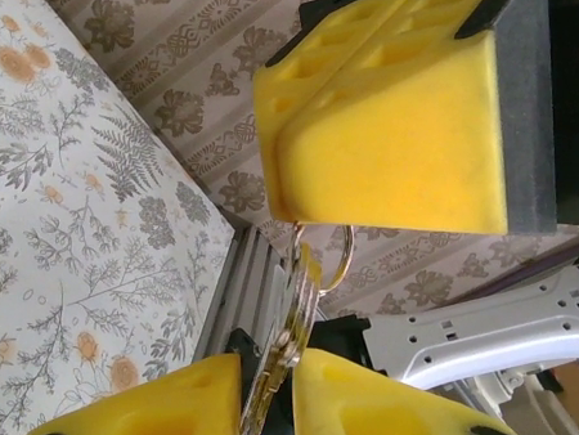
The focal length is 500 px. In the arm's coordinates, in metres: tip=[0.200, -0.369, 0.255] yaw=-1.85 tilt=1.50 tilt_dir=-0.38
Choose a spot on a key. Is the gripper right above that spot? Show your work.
Key: at (286, 333)
Spot straight below the gripper: below the image
Offset right in the image ≈ -0.010 m
Offset up in the image ≈ -0.003 m
Image right, in the arm's axes = (cos(yaw), sin(yaw)) = (cos(-1.85), sin(-1.85)) = (-0.276, -0.961)
Image up, in the arm's axes = (-sin(yaw), cos(yaw)) = (0.961, -0.276)
Move = offset right × image right + offset up × image up = -0.010 × (-0.276, -0.961) + (-0.003) × (0.961, -0.276) = (0.000, 0.010) m
New position = tip + move = (0.200, -0.369) + (0.000, 0.010) = (0.200, -0.359) m
Distance to move = √(0.000² + 0.010²) = 0.010 m
Lined up (within 0.02 m)? 0.010 < 0.02, so yes
